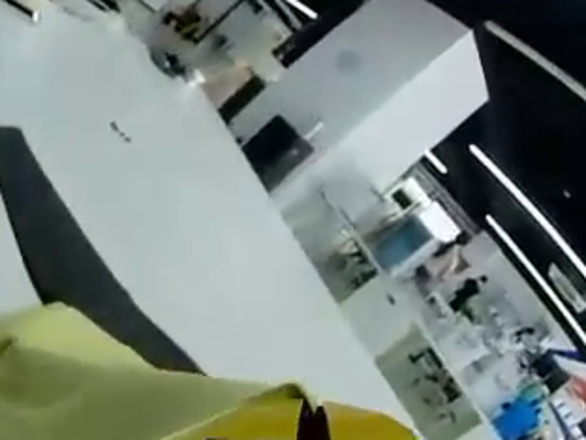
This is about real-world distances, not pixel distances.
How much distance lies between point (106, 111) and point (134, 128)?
0.094 meters

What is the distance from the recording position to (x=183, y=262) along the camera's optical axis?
0.703 meters

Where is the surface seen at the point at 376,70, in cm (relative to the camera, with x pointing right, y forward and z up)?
(66.8, 303.4, 121.9)

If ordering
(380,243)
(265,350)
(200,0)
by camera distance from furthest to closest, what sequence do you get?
(200,0), (380,243), (265,350)

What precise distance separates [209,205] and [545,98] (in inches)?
125.38

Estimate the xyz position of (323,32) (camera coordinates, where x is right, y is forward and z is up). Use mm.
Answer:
(279, 3521, 1795)

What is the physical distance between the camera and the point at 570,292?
5.005m

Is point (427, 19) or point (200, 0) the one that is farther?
point (200, 0)

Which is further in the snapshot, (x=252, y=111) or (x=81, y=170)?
(x=252, y=111)

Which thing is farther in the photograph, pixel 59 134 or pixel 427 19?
pixel 427 19

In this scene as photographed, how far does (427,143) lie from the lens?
3574mm

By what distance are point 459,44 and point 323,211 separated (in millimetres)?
1872

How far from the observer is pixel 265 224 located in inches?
49.32

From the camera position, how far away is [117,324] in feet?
1.500

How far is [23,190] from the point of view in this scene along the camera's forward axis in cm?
45.9

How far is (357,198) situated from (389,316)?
2.989ft

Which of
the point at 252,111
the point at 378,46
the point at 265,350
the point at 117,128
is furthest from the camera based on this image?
the point at 252,111

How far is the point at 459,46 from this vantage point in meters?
2.802

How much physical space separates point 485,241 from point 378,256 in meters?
5.498

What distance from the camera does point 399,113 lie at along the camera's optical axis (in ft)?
10.131

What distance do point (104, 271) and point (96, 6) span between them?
130.1 centimetres

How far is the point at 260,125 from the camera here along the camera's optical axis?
136.31 inches

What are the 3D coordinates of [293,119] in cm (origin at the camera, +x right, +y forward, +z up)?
(0.3, 329.5, 84.9)
